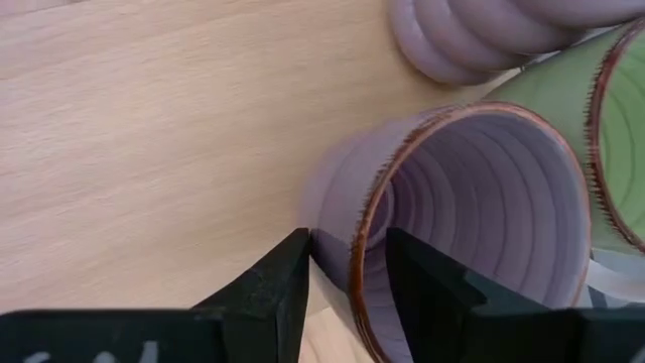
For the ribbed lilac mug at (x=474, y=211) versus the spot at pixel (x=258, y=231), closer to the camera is the ribbed lilac mug at (x=474, y=211).
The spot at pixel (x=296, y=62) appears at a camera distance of 19 centimeters.
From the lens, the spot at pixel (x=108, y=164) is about 17 centimeters away.
